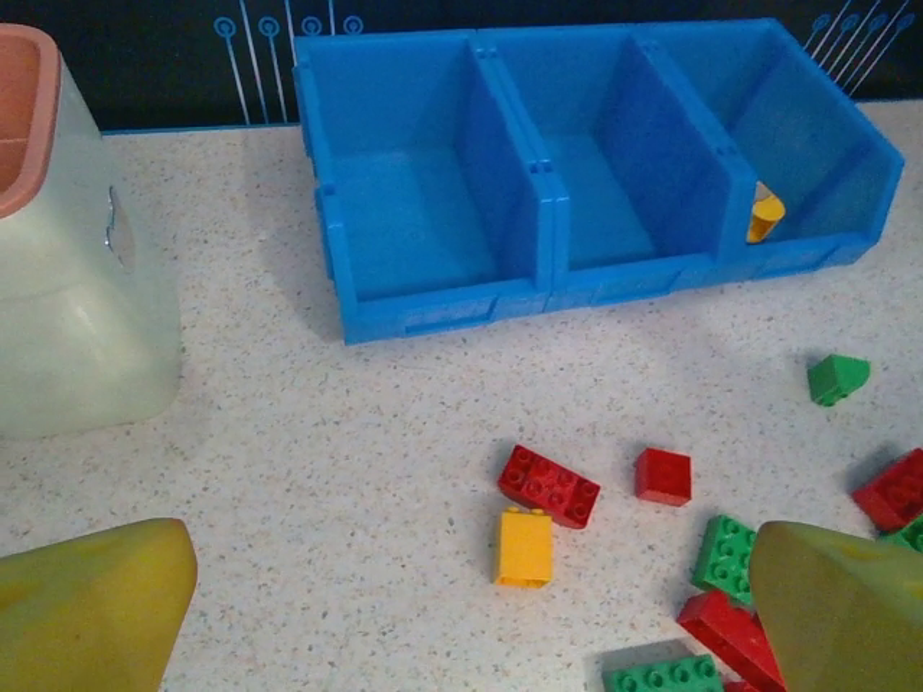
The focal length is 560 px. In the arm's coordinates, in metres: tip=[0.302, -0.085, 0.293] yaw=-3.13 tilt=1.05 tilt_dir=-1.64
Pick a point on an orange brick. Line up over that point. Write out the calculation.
Orange brick: at (522, 548)
Spot straight below the gripper: (403, 660)
Error right in the picture ≈ 0.067 m
Error up in the picture ≈ 0.059 m
Picture right, in the arm's axes = (cos(yaw), sin(yaw)) = (cos(-3.13), sin(-3.13)) = (-1.000, -0.012)
Picture up, in the arm's axes = (-sin(yaw), cos(yaw)) = (0.012, -1.000)
Move = error right × picture right + error up × picture up = 0.067 × (-1.000, -0.012) + 0.059 × (0.012, -1.000) = (-0.066, -0.060) m
New position = tip + move = (0.302, -0.085) + (-0.066, -0.060) = (0.236, -0.145) m
Length of the move = √((-0.066)² + (-0.060)²) = 0.089 m
Lined up already (within 0.02 m)? 0.089 ≥ 0.02, so no
